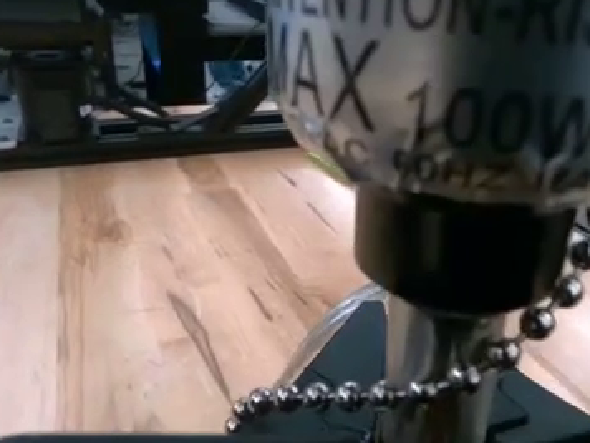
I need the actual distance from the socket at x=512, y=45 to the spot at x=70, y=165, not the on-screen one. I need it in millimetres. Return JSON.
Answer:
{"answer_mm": 442}
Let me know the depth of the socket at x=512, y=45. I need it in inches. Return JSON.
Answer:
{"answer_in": 1.9}
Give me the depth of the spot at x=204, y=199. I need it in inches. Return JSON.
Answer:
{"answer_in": 15.3}
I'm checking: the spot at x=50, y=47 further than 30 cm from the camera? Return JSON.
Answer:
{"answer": true}
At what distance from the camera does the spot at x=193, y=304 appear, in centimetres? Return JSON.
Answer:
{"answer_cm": 28.2}
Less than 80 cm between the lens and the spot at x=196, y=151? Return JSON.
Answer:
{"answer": true}
